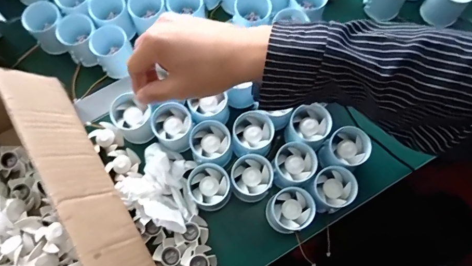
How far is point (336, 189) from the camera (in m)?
0.39
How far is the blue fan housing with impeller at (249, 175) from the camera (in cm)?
42.2
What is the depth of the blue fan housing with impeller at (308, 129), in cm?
43.4
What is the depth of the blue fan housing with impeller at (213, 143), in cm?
42.9
